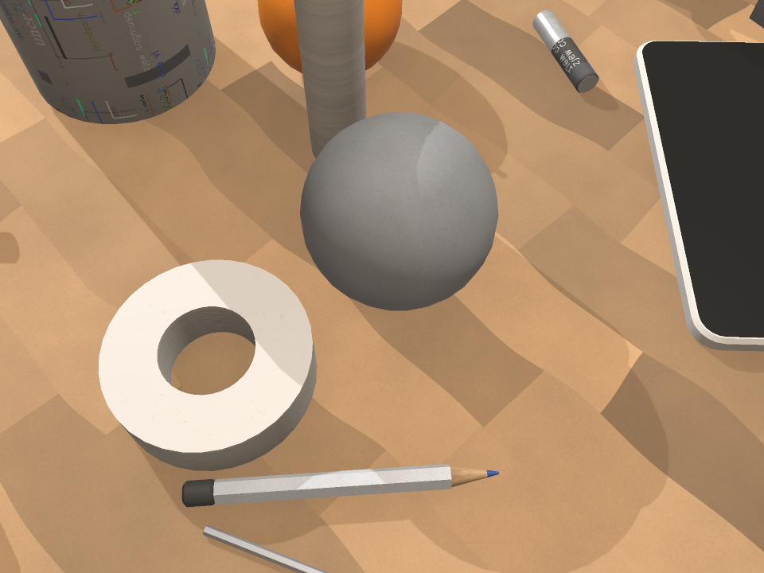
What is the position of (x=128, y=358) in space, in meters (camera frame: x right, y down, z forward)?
(-0.082, 0.023, 0.243)

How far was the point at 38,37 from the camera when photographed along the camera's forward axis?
275 millimetres

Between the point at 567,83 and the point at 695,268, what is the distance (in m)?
0.107

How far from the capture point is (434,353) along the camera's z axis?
0.869 ft

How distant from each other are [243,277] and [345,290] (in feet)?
0.128

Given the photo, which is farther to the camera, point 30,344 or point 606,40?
point 606,40

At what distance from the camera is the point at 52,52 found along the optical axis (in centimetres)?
28.0

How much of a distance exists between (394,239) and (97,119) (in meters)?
0.158

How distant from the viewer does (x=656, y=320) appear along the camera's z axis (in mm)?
272

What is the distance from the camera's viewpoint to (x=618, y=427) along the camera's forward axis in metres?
0.251

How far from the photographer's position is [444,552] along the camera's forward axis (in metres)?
0.231

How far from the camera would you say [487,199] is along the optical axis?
23.6 centimetres

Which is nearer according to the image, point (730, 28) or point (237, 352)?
point (237, 352)

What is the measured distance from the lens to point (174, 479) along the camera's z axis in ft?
0.794

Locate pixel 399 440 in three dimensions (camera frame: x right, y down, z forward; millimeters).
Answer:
(6, 51, 249)

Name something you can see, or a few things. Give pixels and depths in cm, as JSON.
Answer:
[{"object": "pencil", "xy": [328, 484], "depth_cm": 23.4}, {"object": "ball", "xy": [399, 211], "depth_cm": 22.2}]

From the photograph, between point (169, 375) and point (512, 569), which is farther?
point (169, 375)

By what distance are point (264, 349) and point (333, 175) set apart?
0.201ft
